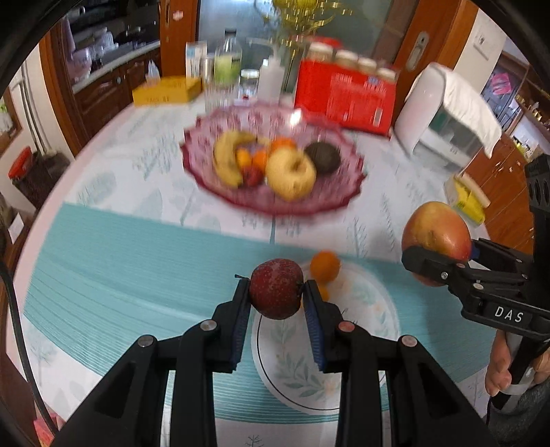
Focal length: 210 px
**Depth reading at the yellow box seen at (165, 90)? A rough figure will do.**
About 402 millimeters.

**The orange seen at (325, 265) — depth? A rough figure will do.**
About 237 millimeters.

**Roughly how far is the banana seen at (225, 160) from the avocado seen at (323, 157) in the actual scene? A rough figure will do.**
About 139 millimeters.

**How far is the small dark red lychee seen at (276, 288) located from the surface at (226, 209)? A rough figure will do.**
About 213 millimeters.

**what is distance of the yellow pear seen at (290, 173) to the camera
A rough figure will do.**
About 263 millimeters.

